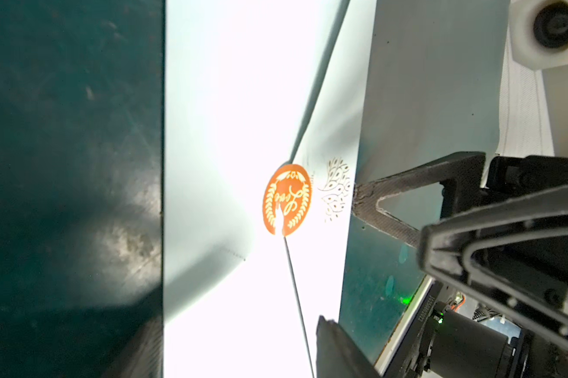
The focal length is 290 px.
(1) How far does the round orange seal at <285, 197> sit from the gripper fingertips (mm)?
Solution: I'd put it at 55 millimetres.
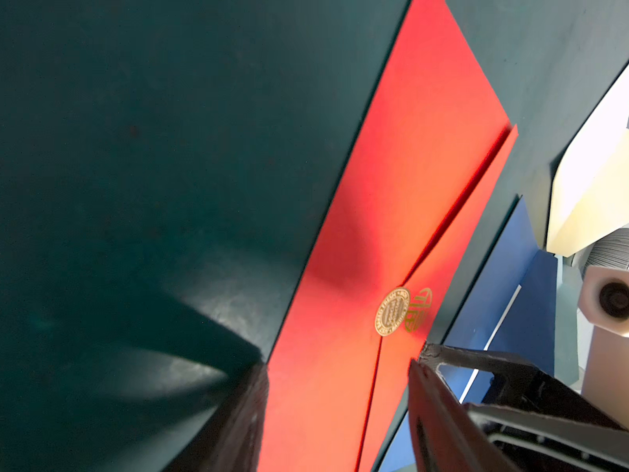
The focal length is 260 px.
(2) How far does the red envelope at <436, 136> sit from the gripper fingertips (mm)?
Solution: I'd put it at 98 millimetres.
